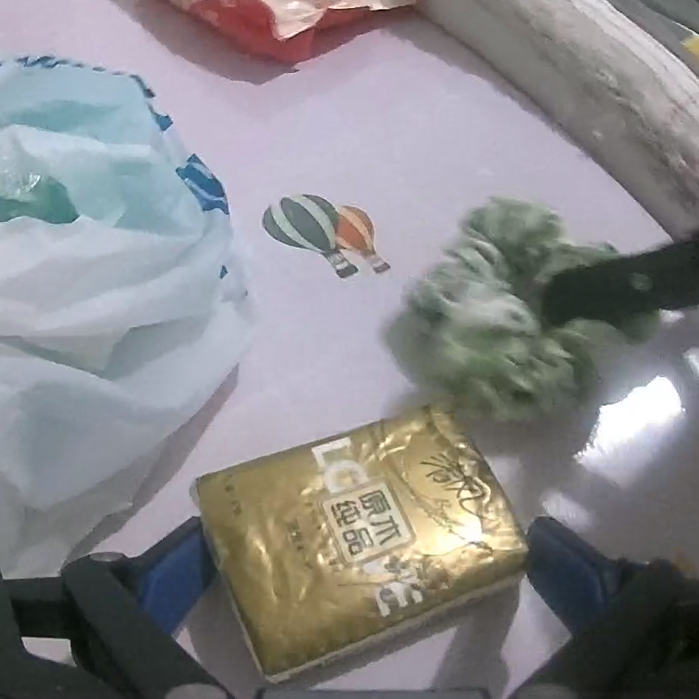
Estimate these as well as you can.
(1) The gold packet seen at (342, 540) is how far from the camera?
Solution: 12.8 centimetres, roughly.
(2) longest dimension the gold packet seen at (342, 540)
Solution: Around 6.7 centimetres long.
